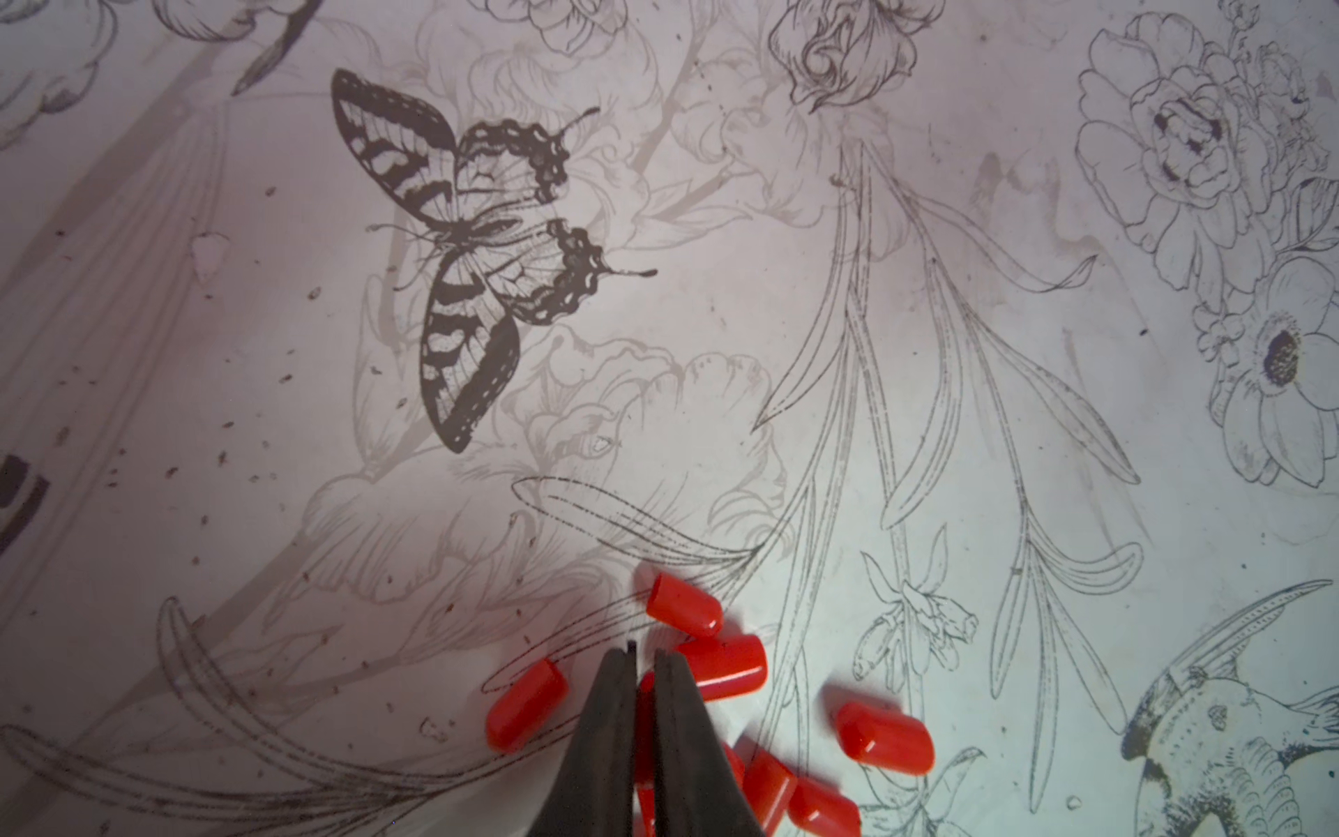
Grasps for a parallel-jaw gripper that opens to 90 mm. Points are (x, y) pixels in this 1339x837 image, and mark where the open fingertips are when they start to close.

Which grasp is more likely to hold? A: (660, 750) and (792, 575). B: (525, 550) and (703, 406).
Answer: A

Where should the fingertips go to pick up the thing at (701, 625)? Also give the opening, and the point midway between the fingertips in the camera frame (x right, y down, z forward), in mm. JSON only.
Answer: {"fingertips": [[624, 564], [772, 695]], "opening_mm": 48, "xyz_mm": [13, 49, 112]}

